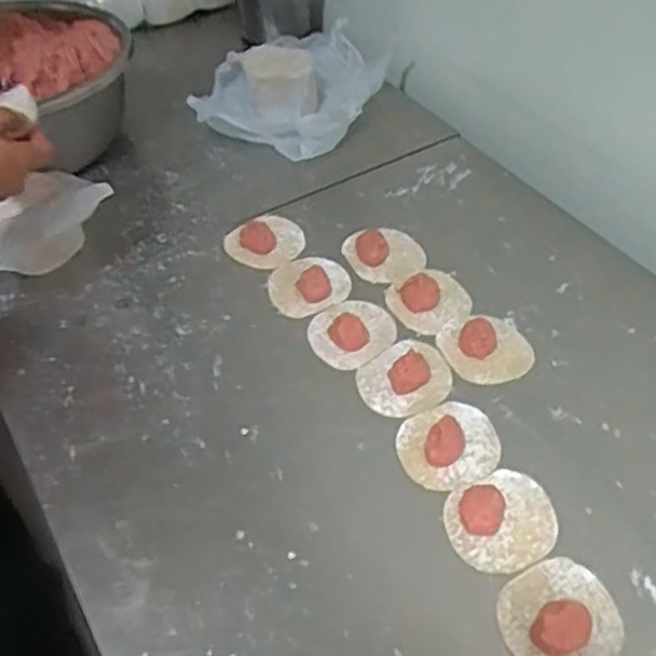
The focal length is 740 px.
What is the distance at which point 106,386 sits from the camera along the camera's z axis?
26.56 inches

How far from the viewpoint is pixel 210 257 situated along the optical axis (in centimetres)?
78.6

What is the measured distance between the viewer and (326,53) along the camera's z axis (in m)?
0.964

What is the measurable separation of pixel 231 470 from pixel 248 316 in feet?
0.558

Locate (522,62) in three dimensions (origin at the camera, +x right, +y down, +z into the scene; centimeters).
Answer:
(25.3, -34.5, 96.7)

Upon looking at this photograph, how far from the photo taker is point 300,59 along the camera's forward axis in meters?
0.912

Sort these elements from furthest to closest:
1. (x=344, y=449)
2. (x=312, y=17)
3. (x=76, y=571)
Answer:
1. (x=312, y=17)
2. (x=344, y=449)
3. (x=76, y=571)

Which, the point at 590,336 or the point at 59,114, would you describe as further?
the point at 59,114

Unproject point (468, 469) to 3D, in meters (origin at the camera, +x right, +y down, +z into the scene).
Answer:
(0.114, 0.115, 0.599)

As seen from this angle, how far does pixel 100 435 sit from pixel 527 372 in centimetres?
37.9

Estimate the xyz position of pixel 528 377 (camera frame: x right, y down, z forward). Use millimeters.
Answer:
(179, 44, 665)

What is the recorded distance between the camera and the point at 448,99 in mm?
1006

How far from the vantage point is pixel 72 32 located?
0.890 m

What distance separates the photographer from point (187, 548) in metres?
0.565

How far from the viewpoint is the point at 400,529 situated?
56.5 cm

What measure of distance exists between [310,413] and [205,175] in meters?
0.382

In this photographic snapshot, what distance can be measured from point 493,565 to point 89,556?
302 mm

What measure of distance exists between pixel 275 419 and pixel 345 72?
1.698ft

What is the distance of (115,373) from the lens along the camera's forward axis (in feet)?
2.245

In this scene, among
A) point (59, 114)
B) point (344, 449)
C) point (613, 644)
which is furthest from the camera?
point (59, 114)

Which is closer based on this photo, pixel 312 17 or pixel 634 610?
pixel 634 610

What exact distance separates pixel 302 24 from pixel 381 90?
231mm

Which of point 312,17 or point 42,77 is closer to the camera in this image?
point 42,77
